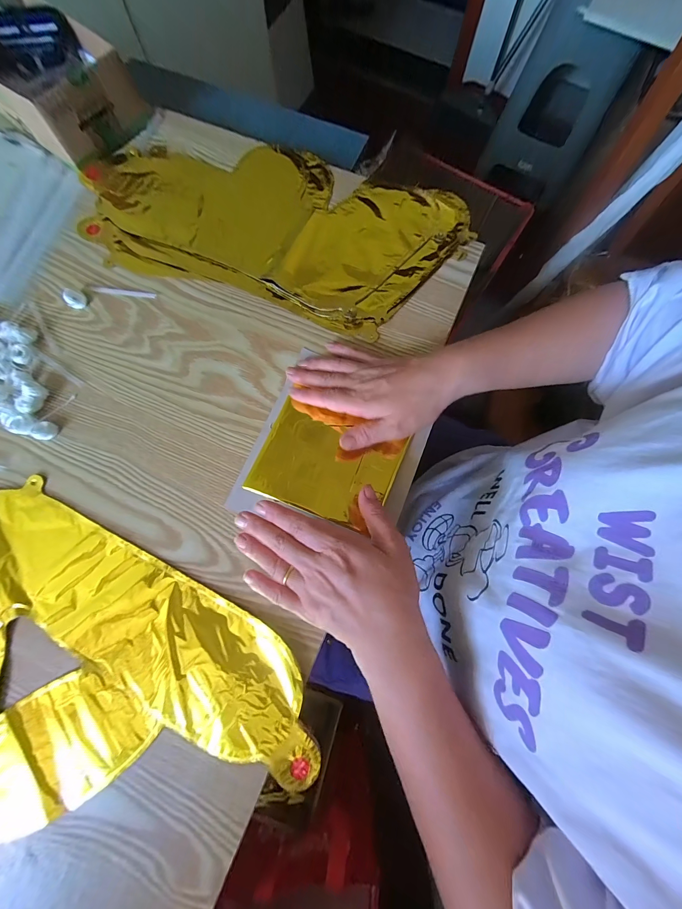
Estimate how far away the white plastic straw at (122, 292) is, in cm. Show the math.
Edges: (88, 289), (157, 296)
Physical span: about 8.0 cm
Span in the image = sqrt((157 - 88)^2 + (296 - 289)^2) = 69 px
Focal length: about 310 px
Distance = focal length * physical span / span in the image = 310 * 8.0 / 69 = 35.9 cm
